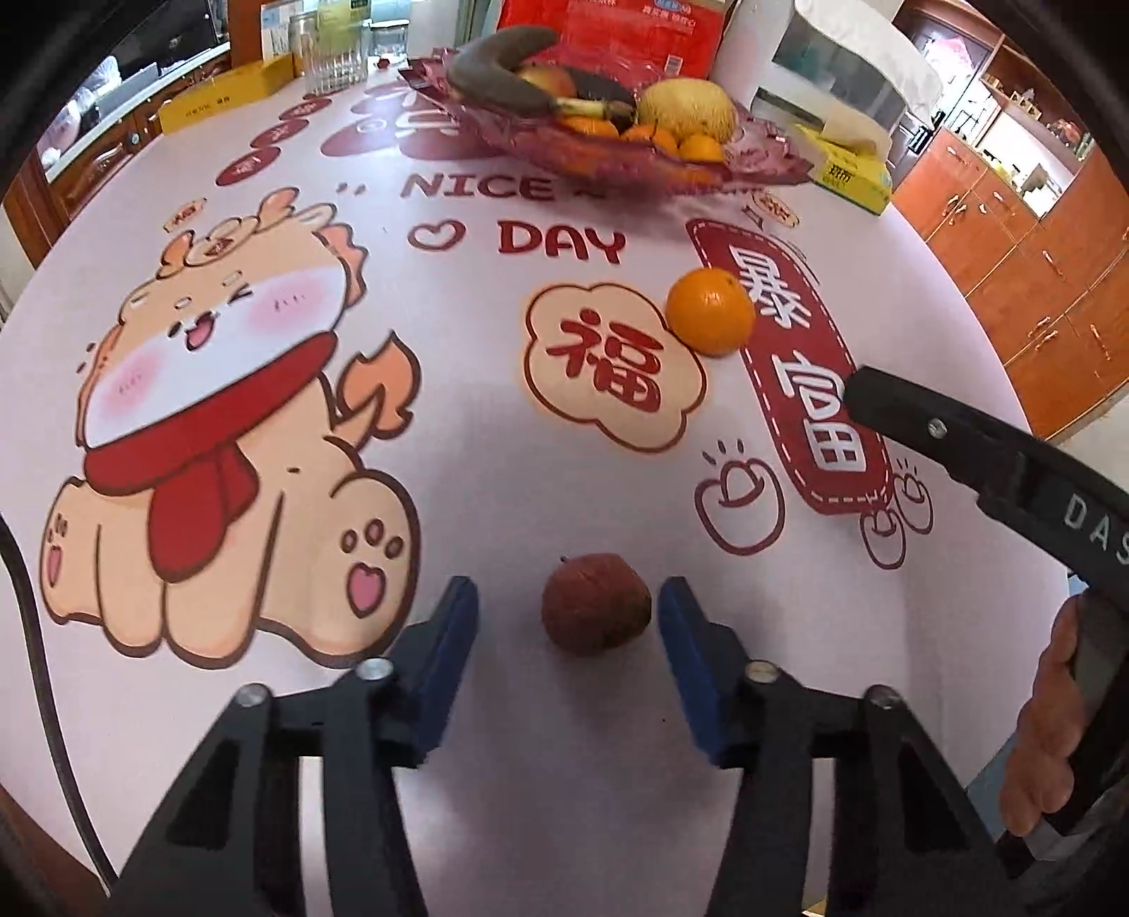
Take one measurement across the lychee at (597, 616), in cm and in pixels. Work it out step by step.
True size ~ 2.9 cm
Edge pixels: (588, 554), (603, 653)
Size in pixels = sqrt((603 - 588)**2 + (653 - 554)**2) = 100 px
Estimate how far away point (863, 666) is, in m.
0.144
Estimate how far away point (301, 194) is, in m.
0.192
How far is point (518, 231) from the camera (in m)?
0.201
